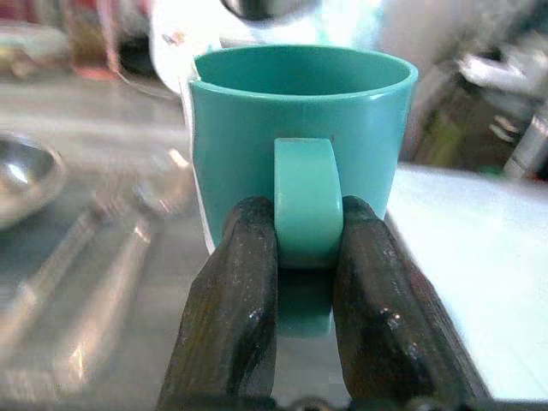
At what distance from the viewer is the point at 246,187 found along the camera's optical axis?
4.12 inches

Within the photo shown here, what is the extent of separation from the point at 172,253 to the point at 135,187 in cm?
8.8

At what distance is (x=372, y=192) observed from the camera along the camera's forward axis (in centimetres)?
12.0

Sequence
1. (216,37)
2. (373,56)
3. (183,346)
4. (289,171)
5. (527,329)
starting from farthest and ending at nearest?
(216,37) → (527,329) → (373,56) → (289,171) → (183,346)

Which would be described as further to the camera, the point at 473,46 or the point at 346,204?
the point at 473,46

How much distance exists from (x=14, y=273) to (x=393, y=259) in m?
0.216

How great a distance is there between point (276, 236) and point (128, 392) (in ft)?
0.412

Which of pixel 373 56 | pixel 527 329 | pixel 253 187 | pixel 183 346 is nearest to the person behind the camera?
pixel 183 346

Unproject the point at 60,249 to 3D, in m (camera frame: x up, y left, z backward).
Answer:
(-0.031, 0.133, -0.218)

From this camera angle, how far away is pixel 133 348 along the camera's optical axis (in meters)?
0.168

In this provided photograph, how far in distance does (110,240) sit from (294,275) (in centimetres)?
18.9

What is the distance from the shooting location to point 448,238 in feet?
0.961

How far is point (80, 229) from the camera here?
0.776 feet

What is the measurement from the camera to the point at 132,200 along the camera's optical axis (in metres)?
0.272

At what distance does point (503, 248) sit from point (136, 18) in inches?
27.68

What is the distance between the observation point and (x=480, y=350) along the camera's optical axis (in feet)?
0.626

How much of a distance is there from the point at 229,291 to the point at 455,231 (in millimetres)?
298

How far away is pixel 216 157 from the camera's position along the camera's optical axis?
0.346 feet

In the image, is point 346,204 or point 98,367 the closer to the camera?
point 346,204

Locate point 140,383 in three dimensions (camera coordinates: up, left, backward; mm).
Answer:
(-81, 58, -154)

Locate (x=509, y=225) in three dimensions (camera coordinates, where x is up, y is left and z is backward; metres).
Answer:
(-0.024, -0.225, -0.328)

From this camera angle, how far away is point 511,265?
270mm

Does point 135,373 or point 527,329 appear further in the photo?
point 527,329
